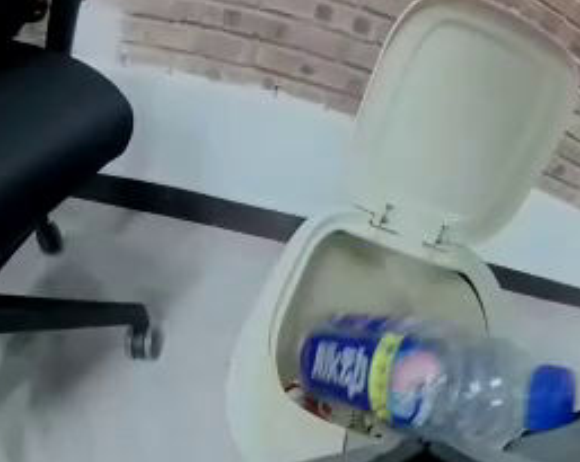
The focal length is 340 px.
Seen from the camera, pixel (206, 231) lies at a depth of 91.3 cm.
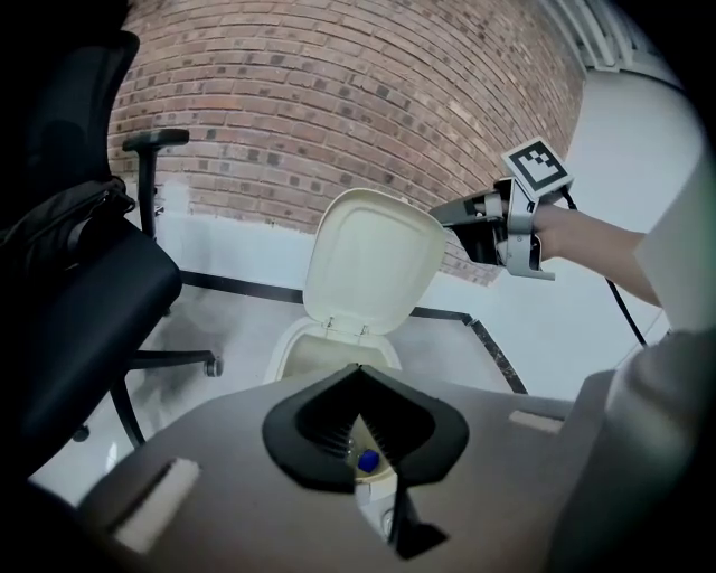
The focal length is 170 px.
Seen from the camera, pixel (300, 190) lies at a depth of 56.4 cm.
